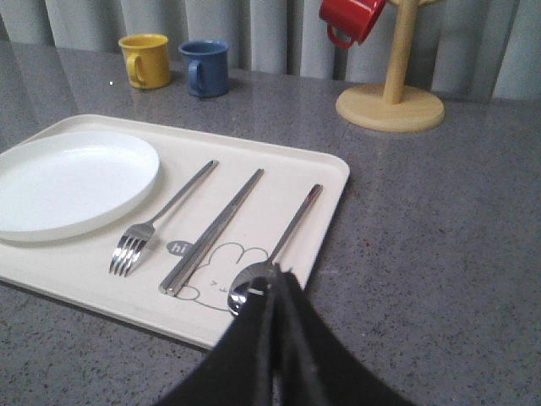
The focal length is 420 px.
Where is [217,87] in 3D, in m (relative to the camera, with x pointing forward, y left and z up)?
(0.641, 0.077, 0.162)

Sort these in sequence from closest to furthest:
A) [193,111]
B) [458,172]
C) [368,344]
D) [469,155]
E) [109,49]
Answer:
[368,344]
[458,172]
[469,155]
[193,111]
[109,49]

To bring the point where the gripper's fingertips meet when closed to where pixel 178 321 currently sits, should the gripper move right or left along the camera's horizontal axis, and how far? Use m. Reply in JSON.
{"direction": "left", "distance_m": 0.066}

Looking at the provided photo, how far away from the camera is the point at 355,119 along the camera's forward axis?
22.03 inches

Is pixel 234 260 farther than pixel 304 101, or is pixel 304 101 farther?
pixel 304 101

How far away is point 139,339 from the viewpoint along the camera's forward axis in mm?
285

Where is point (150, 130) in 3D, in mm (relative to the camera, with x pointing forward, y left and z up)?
(530, 149, 79)

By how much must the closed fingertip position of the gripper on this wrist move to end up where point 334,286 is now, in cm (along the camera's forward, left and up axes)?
(20.6, -4.8, -4.0)

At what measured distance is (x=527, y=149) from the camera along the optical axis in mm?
504

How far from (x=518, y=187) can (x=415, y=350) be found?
0.25 meters

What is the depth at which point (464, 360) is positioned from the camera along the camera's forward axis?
27.0cm

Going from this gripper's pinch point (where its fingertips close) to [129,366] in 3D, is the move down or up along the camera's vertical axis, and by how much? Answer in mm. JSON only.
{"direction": "down", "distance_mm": 79}

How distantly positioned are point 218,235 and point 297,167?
141 mm

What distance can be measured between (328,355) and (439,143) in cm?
49.4

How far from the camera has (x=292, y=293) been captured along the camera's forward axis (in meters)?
0.10

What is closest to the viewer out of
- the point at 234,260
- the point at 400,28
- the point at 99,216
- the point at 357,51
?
the point at 234,260

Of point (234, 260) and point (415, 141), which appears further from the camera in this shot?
point (415, 141)

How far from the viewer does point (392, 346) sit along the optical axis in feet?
0.92

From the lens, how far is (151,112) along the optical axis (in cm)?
59.4

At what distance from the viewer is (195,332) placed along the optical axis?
11.25 inches

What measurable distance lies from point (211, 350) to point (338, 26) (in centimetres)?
54.1

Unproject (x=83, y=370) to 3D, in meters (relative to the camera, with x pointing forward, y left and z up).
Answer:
(0.266, 0.117, -0.113)

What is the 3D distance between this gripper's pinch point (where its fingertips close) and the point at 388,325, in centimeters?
20.3

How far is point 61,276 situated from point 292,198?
215 mm

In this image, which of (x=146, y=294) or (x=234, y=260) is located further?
(x=234, y=260)

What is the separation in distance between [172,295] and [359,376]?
0.27 m

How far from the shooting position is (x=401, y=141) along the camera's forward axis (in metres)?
0.52
